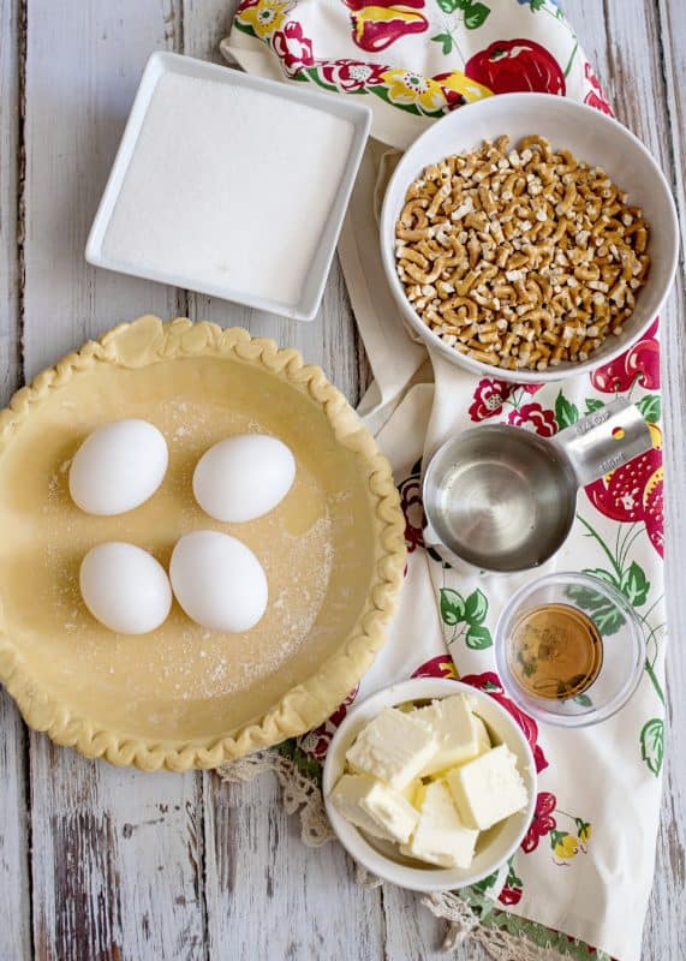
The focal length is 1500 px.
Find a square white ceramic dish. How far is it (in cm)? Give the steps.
Position in the image: (287, 99)
Edges: (114, 163), (347, 202)
Span in pixels = √((347 − 114)² + (202 − 163)²) = 236 px
Physical span ≈ 12.8 cm
Depth = focal length × physical span ÷ span in pixels = 1500 × 12.8 ÷ 236 = 81.4 cm
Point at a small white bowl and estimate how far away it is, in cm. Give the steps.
Position in the image: (387, 851)
Edges: (421, 678), (437, 889)
Span in pixels = √((437 − 421)² + (889 − 678)²) = 212 px
Physical span ≈ 11.3 cm
Depth = focal length × physical span ÷ span in pixels = 1500 × 11.3 ÷ 212 = 80.0 cm
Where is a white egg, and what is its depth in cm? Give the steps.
Position in the image: (218, 582)
Edges: (182, 537), (254, 625)
Span in pixels = √((254 − 182)² + (625 − 537)²) = 114 px
Physical span ≈ 6.0 cm
Depth = focal length × physical span ÷ span in pixels = 1500 × 6.0 ÷ 114 = 78.9 cm
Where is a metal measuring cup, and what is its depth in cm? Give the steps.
Position in the image: (522, 487)
Edges: (425, 537), (644, 419)
Span in pixels = √((644 − 425)² + (537 − 419)²) = 249 px
Physical span ≈ 14.0 cm
Depth = focal length × physical span ÷ span in pixels = 1500 × 14.0 ÷ 249 = 84.3 cm
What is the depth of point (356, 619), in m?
0.819
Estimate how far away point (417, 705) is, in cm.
82.3
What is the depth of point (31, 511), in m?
0.826
